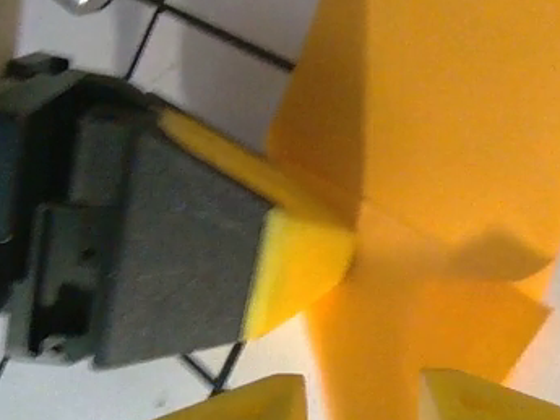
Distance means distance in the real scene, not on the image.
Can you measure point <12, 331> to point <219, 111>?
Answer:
3.9 inches
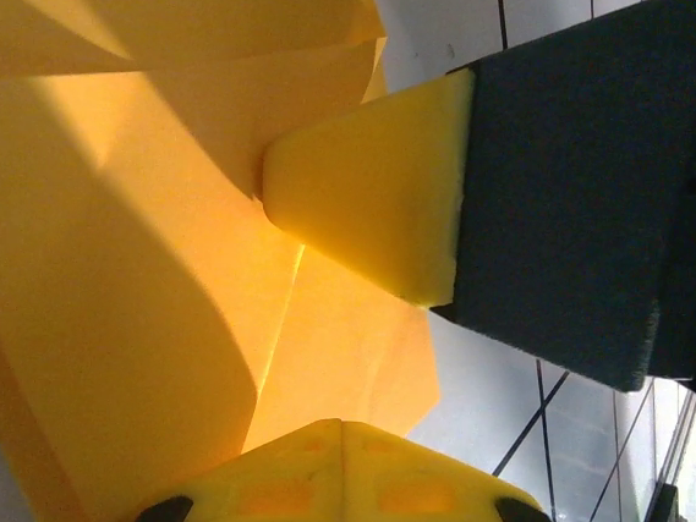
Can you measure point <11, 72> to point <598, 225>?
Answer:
3.2 inches
